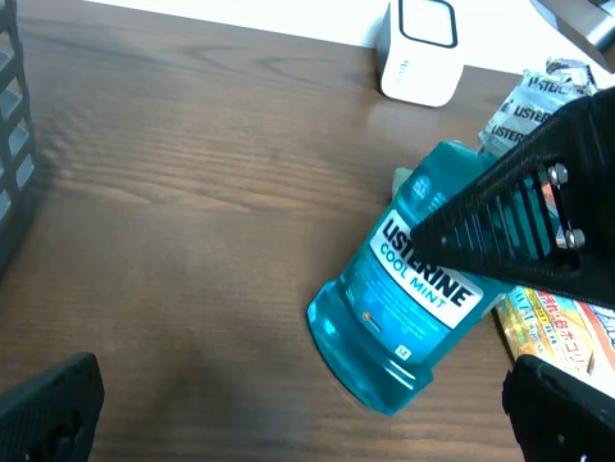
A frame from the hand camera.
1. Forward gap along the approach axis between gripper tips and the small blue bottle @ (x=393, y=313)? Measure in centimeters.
Still 9.0 centimeters.
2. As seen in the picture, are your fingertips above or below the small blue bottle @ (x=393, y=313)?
The fingertips appear below the small blue bottle @ (x=393, y=313) in the picture.
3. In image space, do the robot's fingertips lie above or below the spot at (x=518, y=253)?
In the picture, the robot's fingertips are below the spot at (x=518, y=253).
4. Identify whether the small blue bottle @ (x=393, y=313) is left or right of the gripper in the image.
My answer: right.
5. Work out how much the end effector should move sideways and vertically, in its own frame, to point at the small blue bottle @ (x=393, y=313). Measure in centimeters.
Go 4.5 centimeters right and 5.0 centimeters down.
